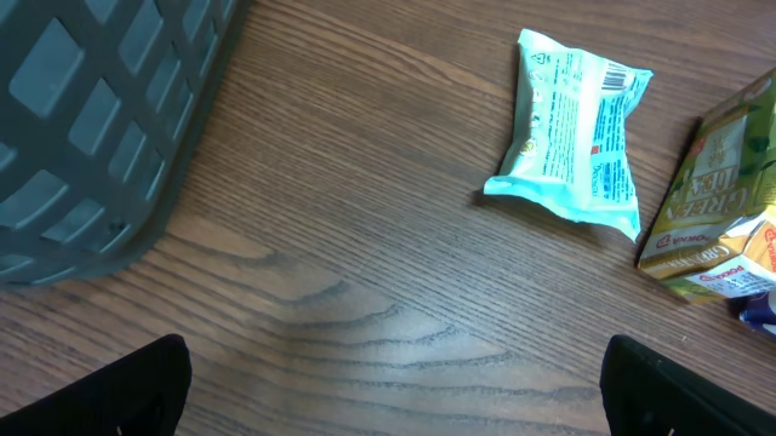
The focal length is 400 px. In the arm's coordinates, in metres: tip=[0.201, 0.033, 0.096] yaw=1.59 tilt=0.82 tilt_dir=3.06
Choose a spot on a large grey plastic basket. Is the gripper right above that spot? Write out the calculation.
Large grey plastic basket: pixel (114, 62)
Spot straight below the gripper: (362, 362)
Gap right in the image ~ -0.086 m
Gap up in the image ~ 0.087 m
Image right, in the arm's axes = (cos(yaw), sin(yaw)) = (cos(1.59), sin(1.59)) = (-0.019, 1.000)
Image up, in the arm's axes = (-sin(yaw), cos(yaw)) = (-1.000, -0.019)
Move = gap right * image right + gap up * image up = -0.086 * (-0.019, 1.000) + 0.087 * (-1.000, -0.019) = (-0.085, -0.088) m
New position = tip + move = (0.201, 0.033) + (-0.085, -0.088) = (0.116, -0.055) m
Length of the move = sqrt((-0.085)**2 + (-0.088)**2) = 0.122 m
Lined up (within 0.02 m)? 0.122 >= 0.02, so no
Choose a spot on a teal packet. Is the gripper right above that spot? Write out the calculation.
Teal packet: pixel (564, 170)
Spot straight below the gripper: (362, 362)
Gap right in the image ~ 0.104 m
Gap up in the image ~ 0.098 m
Image right, in the arm's axes = (cos(yaw), sin(yaw)) = (cos(1.59), sin(1.59)) = (-0.019, 1.000)
Image up, in the arm's axes = (-sin(yaw), cos(yaw)) = (-1.000, -0.019)
Move = gap right * image right + gap up * image up = 0.104 * (-0.019, 1.000) + 0.098 * (-1.000, -0.019) = (-0.100, 0.102) m
New position = tip + move = (0.201, 0.033) + (-0.100, 0.102) = (0.101, 0.135) m
Length of the move = sqrt((-0.100)**2 + 0.102**2) = 0.143 m
Lined up (within 0.02 m)? 0.143 >= 0.02, so no
